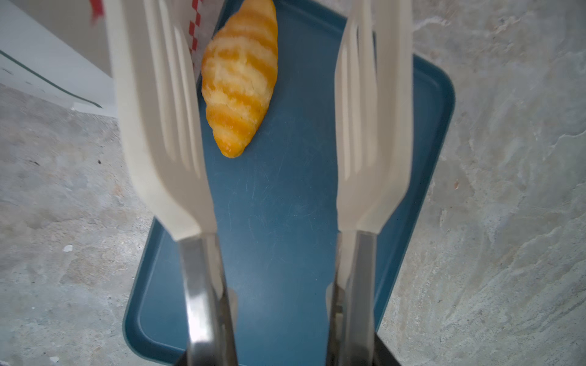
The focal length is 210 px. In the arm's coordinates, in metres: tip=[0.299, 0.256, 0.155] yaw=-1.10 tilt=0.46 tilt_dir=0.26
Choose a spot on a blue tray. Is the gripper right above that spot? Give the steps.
Blue tray: pixel (273, 187)
Spot straight below the gripper: (267, 244)
Error right in the image ≈ 0.006 m
Error up in the image ≈ 0.059 m
Image right, in the arm's axes = (cos(yaw), sin(yaw)) = (cos(-1.10), sin(-1.10)) = (0.454, -0.891)
Image up, in the arm's axes = (-sin(yaw), cos(yaw)) = (0.891, 0.454)
Move = error right × image right + error up × image up = 0.006 × (0.454, -0.891) + 0.059 × (0.891, 0.454) = (0.055, 0.021) m
Goal = tip + move = (0.299, 0.256) + (0.055, 0.021) = (0.354, 0.277) m
Length of the move = √(0.055² + 0.021²) = 0.059 m
Lined up (within 0.02 m)? 0.059 ≥ 0.02, so no
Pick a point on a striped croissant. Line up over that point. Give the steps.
Striped croissant: pixel (241, 56)
Spot straight below the gripper: (267, 244)
Error right in the image ≈ -0.023 m
Error up in the image ≈ 0.157 m
Image right, in the arm's axes = (cos(yaw), sin(yaw)) = (cos(-1.10), sin(-1.10)) = (0.454, -0.891)
Image up, in the arm's axes = (-sin(yaw), cos(yaw)) = (0.891, 0.454)
Move = error right × image right + error up × image up = -0.023 × (0.454, -0.891) + 0.157 × (0.891, 0.454) = (0.129, 0.092) m
Goal = tip + move = (0.299, 0.256) + (0.129, 0.092) = (0.428, 0.348) m
Length of the move = √(0.129² + 0.092²) = 0.158 m
Lined up before the move (within 0.02 m)? 0.158 ≥ 0.02, so no
